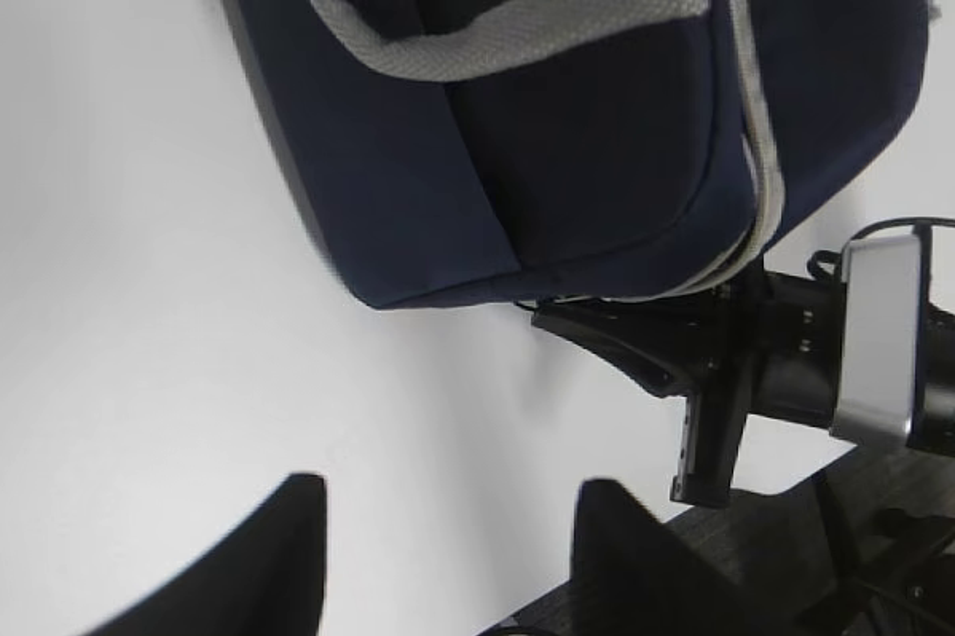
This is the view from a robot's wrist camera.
[request] How far must the arm move sideways so the gripper is aligned with the bag at x=493, y=150? Give it in centimeters.
[reply] right: 1 cm
[request] I need the approach-axis distance from the fingertips to the grey strap at x=520, y=32. Give it in centimeters.
[reply] 11 cm
[request] how much do i slide the jaws over and up or down so they're lined up on the grey strap at x=520, y=32
Give it in centimeters.
[reply] right: 2 cm, up: 8 cm
